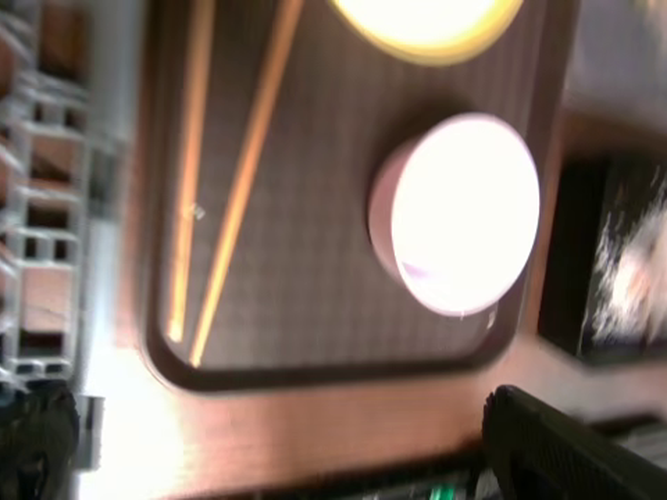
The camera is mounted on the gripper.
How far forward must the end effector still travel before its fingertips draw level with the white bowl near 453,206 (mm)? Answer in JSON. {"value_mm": 244}
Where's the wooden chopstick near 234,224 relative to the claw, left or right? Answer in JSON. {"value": "left"}
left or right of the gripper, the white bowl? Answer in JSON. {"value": "right"}
